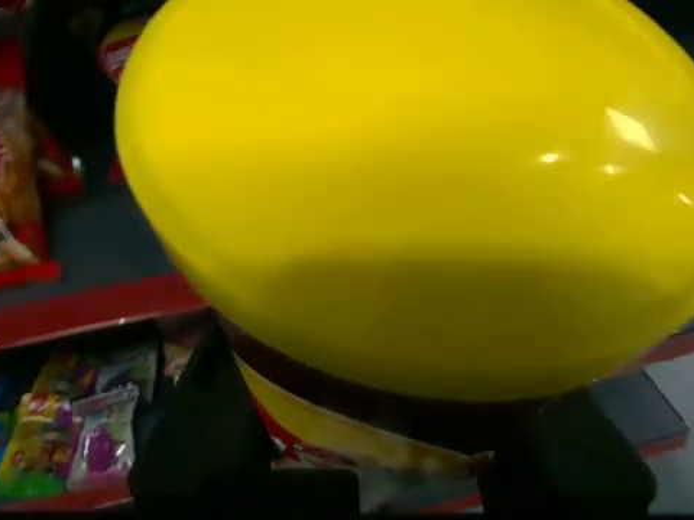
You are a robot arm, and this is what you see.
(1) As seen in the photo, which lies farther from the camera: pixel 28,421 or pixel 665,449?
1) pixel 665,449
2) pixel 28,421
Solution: 1
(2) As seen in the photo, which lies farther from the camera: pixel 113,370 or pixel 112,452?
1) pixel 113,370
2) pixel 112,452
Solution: 1
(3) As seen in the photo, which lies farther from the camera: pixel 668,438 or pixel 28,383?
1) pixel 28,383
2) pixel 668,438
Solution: 2
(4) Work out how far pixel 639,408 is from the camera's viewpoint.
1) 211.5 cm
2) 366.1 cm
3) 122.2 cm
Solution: 3
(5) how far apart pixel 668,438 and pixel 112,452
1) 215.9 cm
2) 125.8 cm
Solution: 2
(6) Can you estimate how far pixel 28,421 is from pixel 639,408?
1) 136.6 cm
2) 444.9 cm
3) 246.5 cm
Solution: 1
